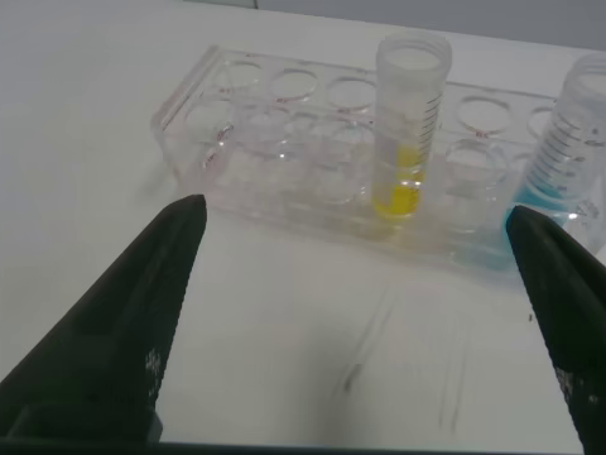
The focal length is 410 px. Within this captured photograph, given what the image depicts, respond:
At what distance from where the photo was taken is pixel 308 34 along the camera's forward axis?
0.405 m

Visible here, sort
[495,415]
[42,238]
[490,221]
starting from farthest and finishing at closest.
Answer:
[42,238], [490,221], [495,415]

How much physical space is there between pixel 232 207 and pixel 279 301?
0.262 ft

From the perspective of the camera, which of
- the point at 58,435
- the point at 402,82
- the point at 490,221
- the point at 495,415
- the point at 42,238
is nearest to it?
the point at 58,435

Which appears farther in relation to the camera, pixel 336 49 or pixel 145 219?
pixel 336 49

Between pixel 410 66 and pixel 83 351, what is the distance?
0.520 ft

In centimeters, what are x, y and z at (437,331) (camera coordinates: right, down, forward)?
(7.5, 5.8, 22.3)

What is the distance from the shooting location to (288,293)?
246 millimetres

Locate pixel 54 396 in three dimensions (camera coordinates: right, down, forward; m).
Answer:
(-0.040, 0.028, 0.068)

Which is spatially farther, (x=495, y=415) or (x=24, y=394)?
(x=495, y=415)

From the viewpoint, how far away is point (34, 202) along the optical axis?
12.14 inches

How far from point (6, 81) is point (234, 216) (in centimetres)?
29.6

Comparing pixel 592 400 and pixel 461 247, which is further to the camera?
pixel 461 247

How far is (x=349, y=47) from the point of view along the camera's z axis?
38.9 centimetres

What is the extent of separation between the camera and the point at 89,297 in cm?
8.6

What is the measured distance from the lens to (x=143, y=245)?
99 mm

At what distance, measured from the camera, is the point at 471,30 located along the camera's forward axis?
0.373m

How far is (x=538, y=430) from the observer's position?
19.1 centimetres

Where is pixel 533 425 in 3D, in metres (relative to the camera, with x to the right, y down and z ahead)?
(0.112, 0.096, 0.192)

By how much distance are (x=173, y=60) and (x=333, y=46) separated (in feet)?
0.506

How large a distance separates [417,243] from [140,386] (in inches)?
8.04

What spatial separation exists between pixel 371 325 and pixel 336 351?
2.5 centimetres

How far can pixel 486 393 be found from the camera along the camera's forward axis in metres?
0.202
